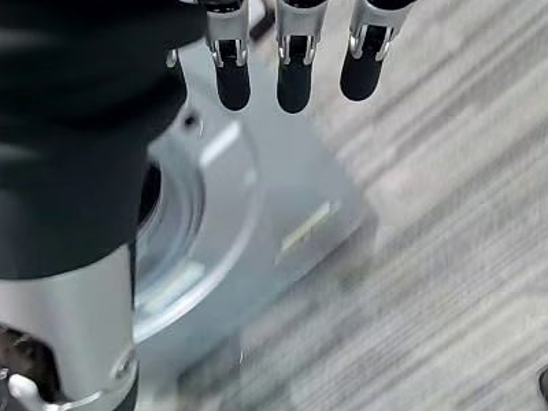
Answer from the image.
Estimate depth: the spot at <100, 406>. 3.5 inches
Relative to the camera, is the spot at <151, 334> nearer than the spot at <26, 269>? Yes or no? No
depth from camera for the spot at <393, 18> 5.6 inches
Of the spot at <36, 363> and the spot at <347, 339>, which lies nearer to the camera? The spot at <36, 363>
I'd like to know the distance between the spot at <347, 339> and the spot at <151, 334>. 11.8 inches
